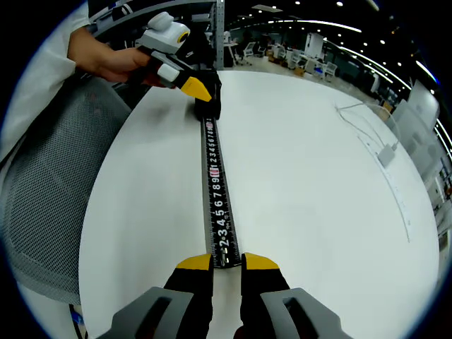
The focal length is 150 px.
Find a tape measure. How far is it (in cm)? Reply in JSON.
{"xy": [219, 219], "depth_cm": 14.0}
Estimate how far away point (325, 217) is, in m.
0.152
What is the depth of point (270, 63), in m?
3.384
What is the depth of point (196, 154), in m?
0.201
